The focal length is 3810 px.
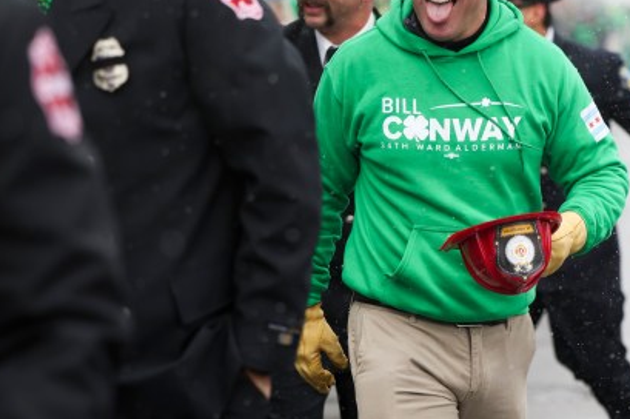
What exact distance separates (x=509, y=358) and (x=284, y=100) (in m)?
2.56

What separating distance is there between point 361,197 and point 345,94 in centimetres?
25

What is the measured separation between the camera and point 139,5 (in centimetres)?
642

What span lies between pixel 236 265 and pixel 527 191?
2.55m

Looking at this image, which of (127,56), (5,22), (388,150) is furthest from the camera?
(388,150)

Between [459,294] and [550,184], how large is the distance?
3841 millimetres

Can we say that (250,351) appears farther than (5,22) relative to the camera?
Yes

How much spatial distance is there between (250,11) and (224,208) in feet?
1.13

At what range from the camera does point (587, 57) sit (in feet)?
42.0

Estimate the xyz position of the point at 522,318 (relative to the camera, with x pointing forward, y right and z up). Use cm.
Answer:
(922, 50, -26)

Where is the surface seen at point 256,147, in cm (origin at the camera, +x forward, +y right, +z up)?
(647, -10, 11)

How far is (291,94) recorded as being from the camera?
260 inches

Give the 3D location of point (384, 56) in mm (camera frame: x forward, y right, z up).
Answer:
(9074, 165, 365)

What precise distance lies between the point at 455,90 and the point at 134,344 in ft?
8.90

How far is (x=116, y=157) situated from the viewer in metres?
6.33

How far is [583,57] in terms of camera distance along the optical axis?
12814 millimetres

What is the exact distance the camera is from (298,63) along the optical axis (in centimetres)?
675

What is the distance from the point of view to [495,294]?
884 centimetres

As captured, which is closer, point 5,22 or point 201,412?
point 5,22

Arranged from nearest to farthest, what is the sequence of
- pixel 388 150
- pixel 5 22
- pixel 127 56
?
pixel 5 22 → pixel 127 56 → pixel 388 150

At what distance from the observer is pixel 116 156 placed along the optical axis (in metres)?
6.33

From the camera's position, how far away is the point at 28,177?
376 cm

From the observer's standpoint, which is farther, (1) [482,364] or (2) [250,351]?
(1) [482,364]
